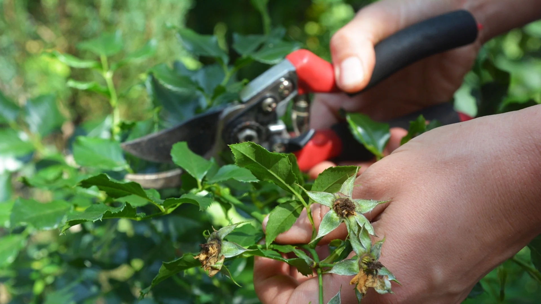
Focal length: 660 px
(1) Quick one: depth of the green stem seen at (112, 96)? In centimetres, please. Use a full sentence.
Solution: Relative to the camera, the green stem seen at (112, 96) sits at a depth of 38.3 cm.
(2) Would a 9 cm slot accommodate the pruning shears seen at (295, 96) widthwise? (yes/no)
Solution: yes
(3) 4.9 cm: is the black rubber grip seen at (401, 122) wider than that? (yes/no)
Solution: no
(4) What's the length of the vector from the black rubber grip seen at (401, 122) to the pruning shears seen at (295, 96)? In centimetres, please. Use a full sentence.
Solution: The black rubber grip seen at (401, 122) and the pruning shears seen at (295, 96) are 9.5 cm apart.
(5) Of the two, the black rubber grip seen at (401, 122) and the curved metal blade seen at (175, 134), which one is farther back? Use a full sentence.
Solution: Between the black rubber grip seen at (401, 122) and the curved metal blade seen at (175, 134), the one lying at greater depth is the black rubber grip.
